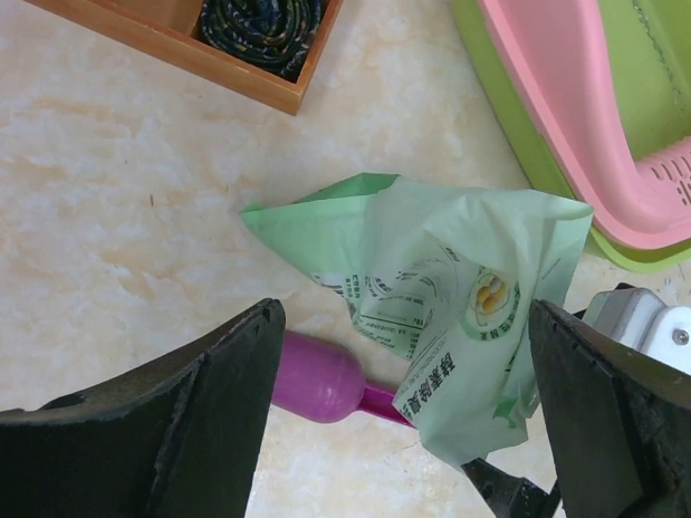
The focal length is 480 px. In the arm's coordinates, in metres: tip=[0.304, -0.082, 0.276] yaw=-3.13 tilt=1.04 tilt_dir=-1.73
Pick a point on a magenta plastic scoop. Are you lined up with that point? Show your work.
Magenta plastic scoop: at (323, 390)
Spot straight below the gripper: (317, 318)
Error right in the image ~ 0.002 m
Error up in the image ~ -0.053 m
Image right, in the arm's axes = (cos(yaw), sin(yaw)) = (cos(-3.13), sin(-3.13)) = (-1.000, -0.012)
Image up, in the arm's axes = (-sin(yaw), cos(yaw)) = (0.012, -1.000)
Move = error right * image right + error up * image up = 0.002 * (-1.000, -0.012) + (-0.053) * (0.012, -1.000) = (-0.003, 0.053) m
Target = tip + move = (0.304, -0.082) + (-0.003, 0.053) = (0.301, -0.029) m
Length of the move = sqrt((-0.003)**2 + 0.053**2) = 0.053 m
Lined up (within 0.02 m)? 0.053 >= 0.02, so no
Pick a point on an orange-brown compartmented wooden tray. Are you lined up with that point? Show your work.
Orange-brown compartmented wooden tray: at (109, 7)
Spot straight below the gripper: (317, 318)
Error right in the image ~ -0.155 m
Error up in the image ~ 0.211 m
Image right, in the arm's axes = (cos(yaw), sin(yaw)) = (cos(-3.13), sin(-3.13)) = (-1.000, -0.012)
Image up, in the arm's axes = (-sin(yaw), cos(yaw)) = (0.012, -1.000)
Move = error right * image right + error up * image up = -0.155 * (-1.000, -0.012) + 0.211 * (0.012, -1.000) = (0.158, -0.209) m
Target = tip + move = (0.304, -0.082) + (0.158, -0.209) = (0.462, -0.291) m
Length of the move = sqrt(0.158**2 + (-0.209)**2) = 0.262 m
Lined up (within 0.02 m)? 0.262 >= 0.02, so no
